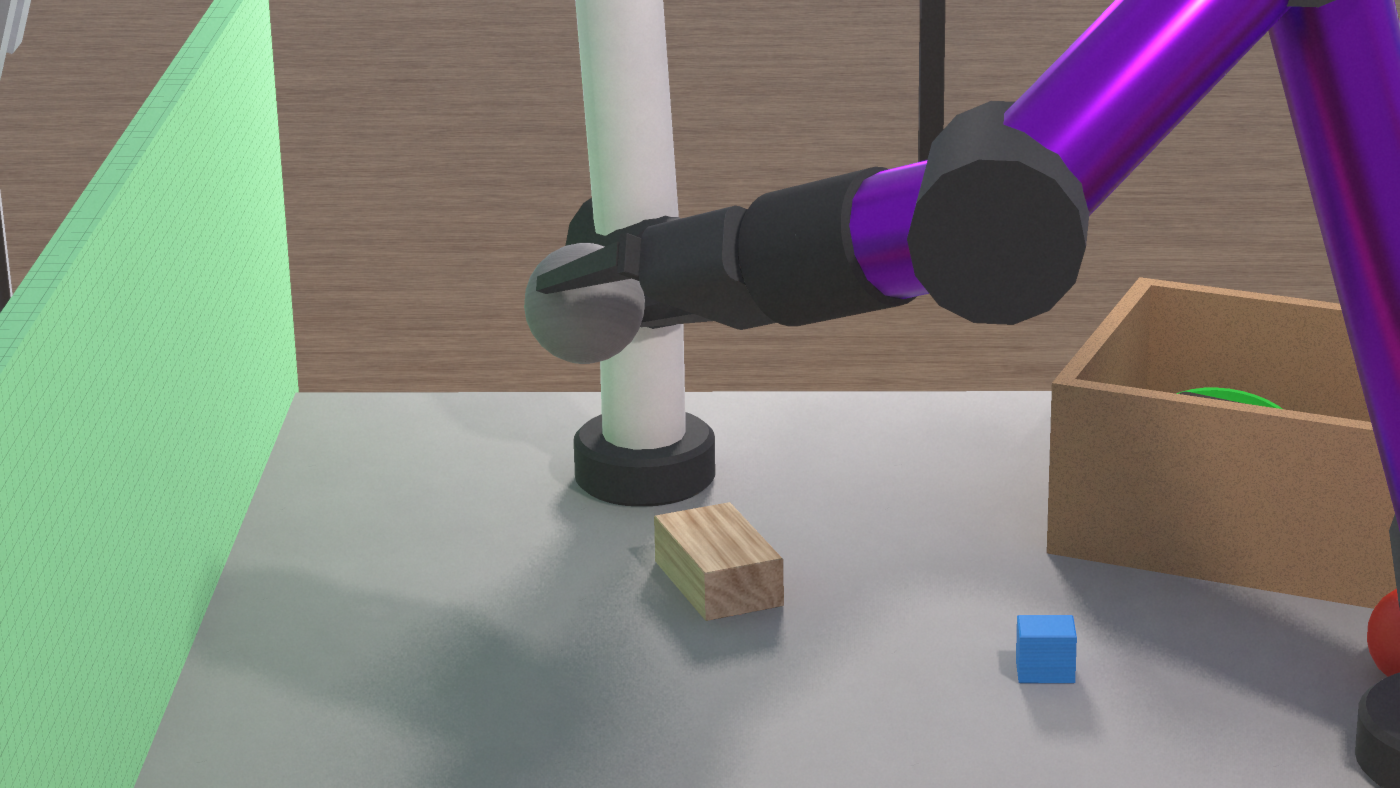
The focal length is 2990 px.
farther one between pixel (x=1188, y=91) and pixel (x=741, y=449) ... pixel (x=741, y=449)
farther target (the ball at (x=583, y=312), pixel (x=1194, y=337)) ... pixel (x=1194, y=337)
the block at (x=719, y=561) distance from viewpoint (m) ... 1.86
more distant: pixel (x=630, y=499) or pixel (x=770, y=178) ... pixel (x=770, y=178)
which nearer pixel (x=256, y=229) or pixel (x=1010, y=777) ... pixel (x=1010, y=777)
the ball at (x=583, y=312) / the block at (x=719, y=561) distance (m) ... 0.29
